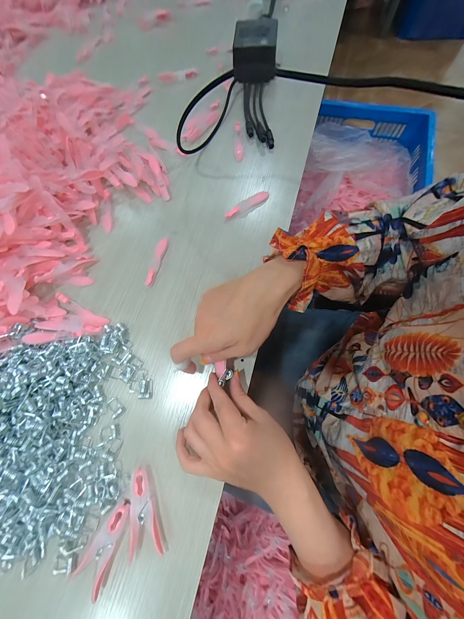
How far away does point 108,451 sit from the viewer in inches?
10.28

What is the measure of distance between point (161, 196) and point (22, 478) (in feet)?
1.283

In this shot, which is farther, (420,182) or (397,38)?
(397,38)

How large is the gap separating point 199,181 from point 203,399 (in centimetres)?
32.8

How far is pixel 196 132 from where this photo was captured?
0.389 meters

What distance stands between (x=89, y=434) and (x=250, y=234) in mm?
327

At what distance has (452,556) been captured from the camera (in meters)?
0.148

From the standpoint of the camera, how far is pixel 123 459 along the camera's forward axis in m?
0.260

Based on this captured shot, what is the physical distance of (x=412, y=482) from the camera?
0.181 metres

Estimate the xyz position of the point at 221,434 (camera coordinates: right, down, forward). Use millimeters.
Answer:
(-9, 117, 212)

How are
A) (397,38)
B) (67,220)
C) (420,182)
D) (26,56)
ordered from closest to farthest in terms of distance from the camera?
(67,220)
(26,56)
(420,182)
(397,38)

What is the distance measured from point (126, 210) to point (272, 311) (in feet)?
0.980

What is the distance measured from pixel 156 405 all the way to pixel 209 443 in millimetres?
91

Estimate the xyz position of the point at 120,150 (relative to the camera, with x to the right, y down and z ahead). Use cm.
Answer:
(-18.7, -26.5, 38.0)

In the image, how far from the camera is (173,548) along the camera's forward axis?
0.759 feet

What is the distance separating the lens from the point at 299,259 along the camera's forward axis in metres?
0.232

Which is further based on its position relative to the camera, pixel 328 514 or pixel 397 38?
pixel 397 38

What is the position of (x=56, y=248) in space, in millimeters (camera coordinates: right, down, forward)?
(-247, -86, 319)

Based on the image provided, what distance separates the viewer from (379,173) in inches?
32.78

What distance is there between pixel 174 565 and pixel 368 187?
110.6cm

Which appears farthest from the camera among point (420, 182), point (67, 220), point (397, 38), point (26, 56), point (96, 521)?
point (397, 38)

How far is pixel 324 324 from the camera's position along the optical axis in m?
0.464
